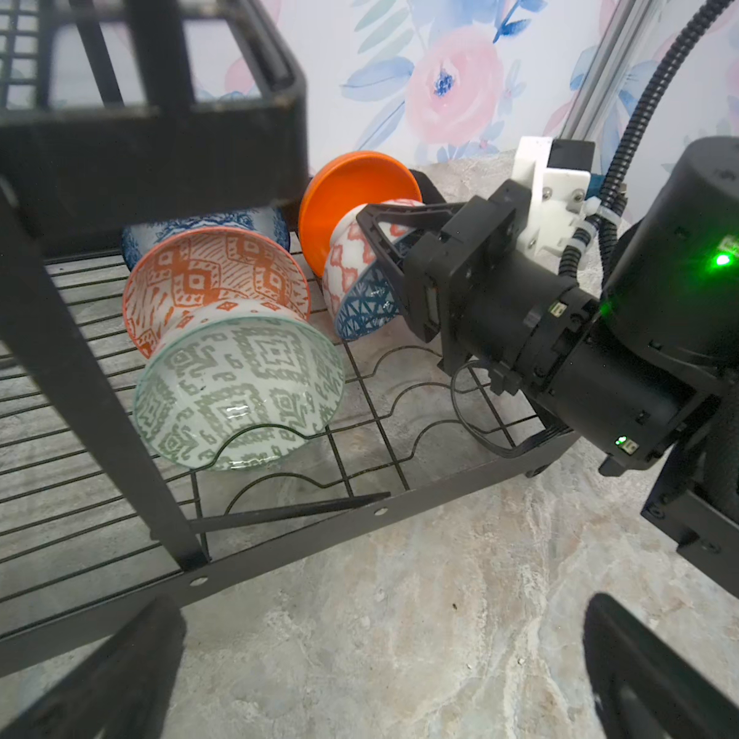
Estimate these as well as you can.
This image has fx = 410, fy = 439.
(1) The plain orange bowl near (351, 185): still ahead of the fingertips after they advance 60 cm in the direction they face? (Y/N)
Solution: N
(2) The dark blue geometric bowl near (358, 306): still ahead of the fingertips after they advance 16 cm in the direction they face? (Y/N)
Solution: Y
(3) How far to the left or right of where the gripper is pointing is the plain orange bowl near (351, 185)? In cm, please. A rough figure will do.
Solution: Left by 2 cm
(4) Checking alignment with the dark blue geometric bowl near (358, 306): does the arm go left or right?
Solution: Left
